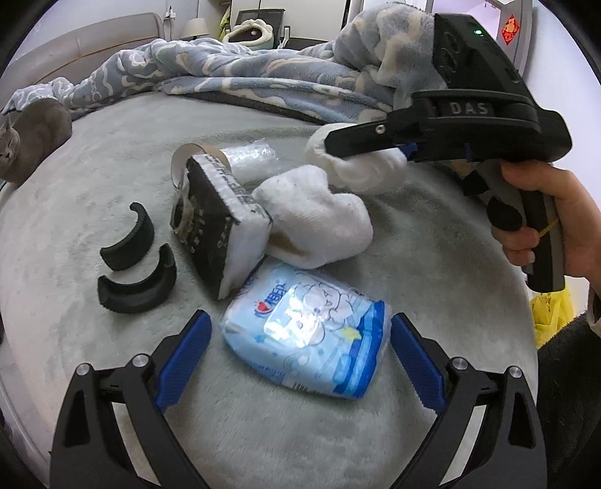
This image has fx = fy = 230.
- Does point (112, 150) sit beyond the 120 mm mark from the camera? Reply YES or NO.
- YES.
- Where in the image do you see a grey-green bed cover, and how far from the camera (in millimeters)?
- (413, 263), 147 mm
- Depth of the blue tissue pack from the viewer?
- The camera is 87 mm from the blue tissue pack.
